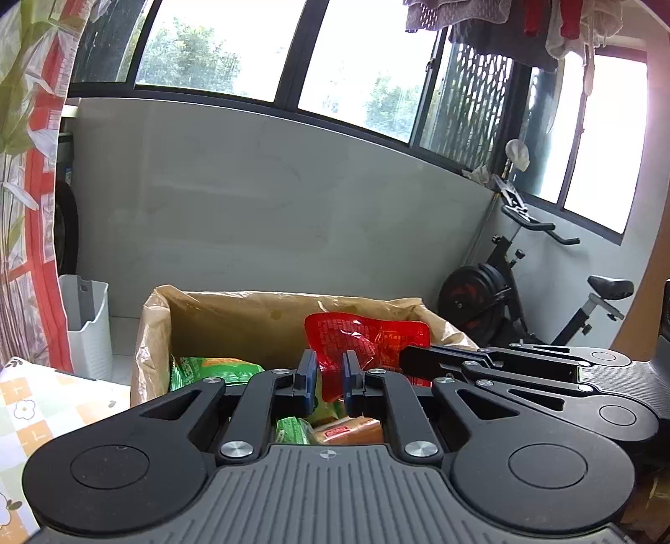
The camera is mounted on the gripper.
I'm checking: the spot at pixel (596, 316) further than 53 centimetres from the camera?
yep
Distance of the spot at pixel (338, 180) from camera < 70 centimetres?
nope
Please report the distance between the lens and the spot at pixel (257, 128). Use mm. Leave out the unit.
1145
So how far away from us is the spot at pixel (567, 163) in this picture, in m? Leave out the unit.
1.380
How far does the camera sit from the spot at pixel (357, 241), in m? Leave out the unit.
1.559
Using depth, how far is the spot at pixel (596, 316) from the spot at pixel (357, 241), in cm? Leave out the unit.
123.3
